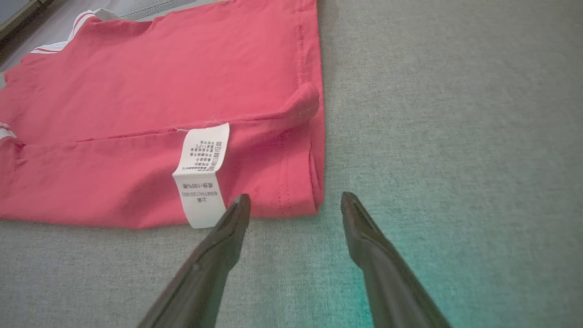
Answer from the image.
What distance separates the point at <161, 116> from the camera?
A. 32.9cm
B. 16.7cm
C. 8.5cm
B. 16.7cm
Need to know the nearer one: the point at <158, 131> or the point at <96, 113>.
A. the point at <96, 113>
B. the point at <158, 131>
B. the point at <158, 131>
How far away from the viewer does the point at <184, 96> sit?
A. 17.3cm
B. 34.4cm
C. 4.4cm
D. 8.7cm
A. 17.3cm
Does the point at <210, 172> appear closer to the camera than the point at <427, 79> in this picture?
A. No
B. Yes
B. Yes
Work out how far the point at <393, 64> is from the camera's viewpoint.
A. 4.5cm
B. 8.4cm
C. 15.7cm
C. 15.7cm
Can you estimate how far the point at <427, 79> is from the point at <96, 113>?
A. 56.8cm
B. 26.1cm
B. 26.1cm
